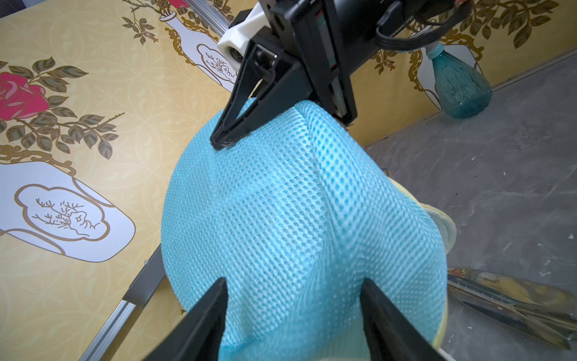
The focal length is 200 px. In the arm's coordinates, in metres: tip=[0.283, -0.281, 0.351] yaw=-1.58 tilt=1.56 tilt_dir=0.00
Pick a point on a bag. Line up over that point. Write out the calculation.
Bag: pixel (297, 219)
Going straight down, the gripper lands at: (294, 291)
Error right in the picture ≈ 0.020 m
Error up in the picture ≈ 0.020 m
Picture right, in the arm's axes = (cos(yaw), sin(yaw)) = (cos(-1.58), sin(-1.58)) = (-0.009, -1.000)
Picture up, in the arm's axes = (-sin(yaw), cos(yaw)) = (1.000, -0.009)
Move = error right × picture right + error up × picture up = 0.020 × (-0.009, -1.000) + 0.020 × (1.000, -0.009) = (0.020, -0.020) m
Target = tip + move = (0.283, -0.281) + (0.020, -0.020) = (0.303, -0.301) m
Distance to move = √(0.020² + (-0.020)²) = 0.028 m
Lined up before moving (within 0.02 m)? 0.028 ≥ 0.02, so no
